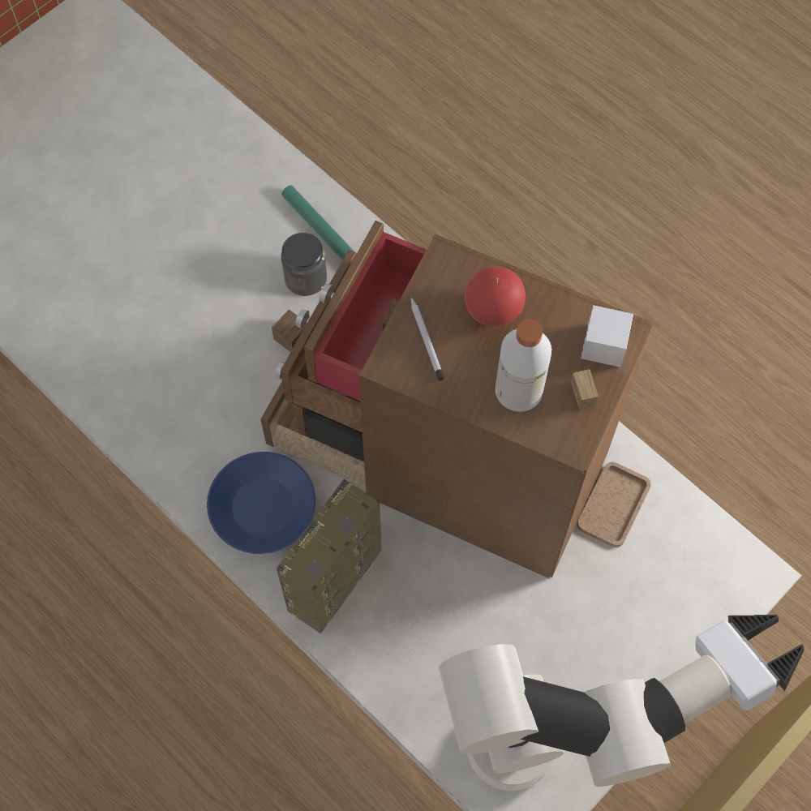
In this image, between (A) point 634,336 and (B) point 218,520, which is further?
(B) point 218,520

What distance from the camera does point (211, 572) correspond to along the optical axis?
9.469 ft

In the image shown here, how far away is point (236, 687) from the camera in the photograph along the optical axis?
109.76 inches

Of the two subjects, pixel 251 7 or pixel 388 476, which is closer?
pixel 388 476

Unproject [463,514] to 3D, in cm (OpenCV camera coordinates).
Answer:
(8.4, 15.8, 202.7)

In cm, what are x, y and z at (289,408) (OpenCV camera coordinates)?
(-17.8, 0.4, 214.4)

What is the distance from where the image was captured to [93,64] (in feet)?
8.170

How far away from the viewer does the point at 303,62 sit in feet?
11.221

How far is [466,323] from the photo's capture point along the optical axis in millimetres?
1788

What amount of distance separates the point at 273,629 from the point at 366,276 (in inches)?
46.56

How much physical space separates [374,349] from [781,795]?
57.50 inches

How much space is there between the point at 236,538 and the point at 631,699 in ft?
2.298

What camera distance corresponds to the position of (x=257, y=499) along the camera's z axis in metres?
2.148

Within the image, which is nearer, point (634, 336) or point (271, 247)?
point (634, 336)

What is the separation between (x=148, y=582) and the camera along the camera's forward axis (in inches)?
113.25

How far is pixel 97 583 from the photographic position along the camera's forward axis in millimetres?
2875

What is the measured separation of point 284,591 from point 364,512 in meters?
0.174

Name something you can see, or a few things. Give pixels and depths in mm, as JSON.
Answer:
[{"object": "jar", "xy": [303, 264], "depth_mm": 2213}, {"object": "box", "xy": [331, 555], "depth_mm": 1895}]
